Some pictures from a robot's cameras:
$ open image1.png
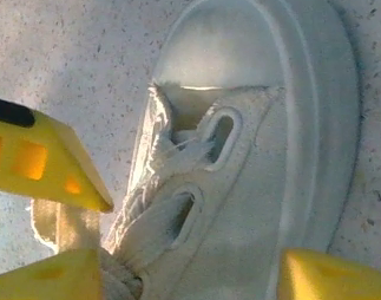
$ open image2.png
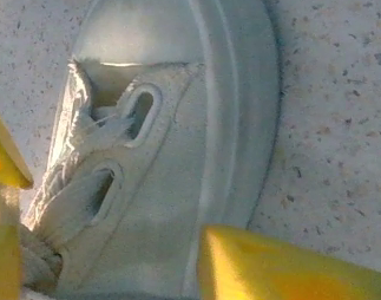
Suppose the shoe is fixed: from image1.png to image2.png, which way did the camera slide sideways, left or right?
right
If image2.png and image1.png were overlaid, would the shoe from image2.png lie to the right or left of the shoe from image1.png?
left
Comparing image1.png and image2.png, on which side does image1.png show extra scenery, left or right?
left
